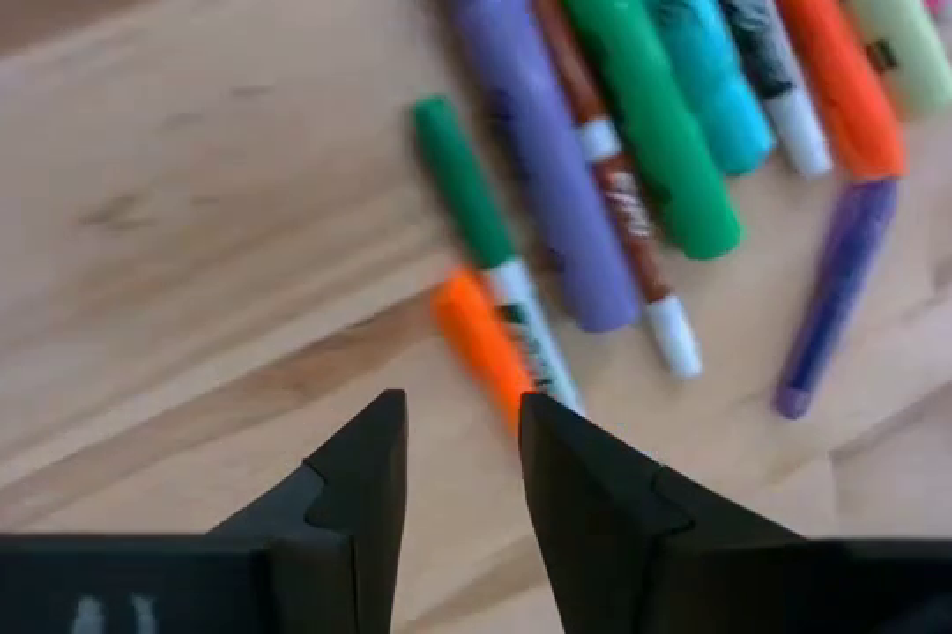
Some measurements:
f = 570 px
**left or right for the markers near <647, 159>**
Right

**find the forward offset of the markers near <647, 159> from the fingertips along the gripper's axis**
About 3.0 in

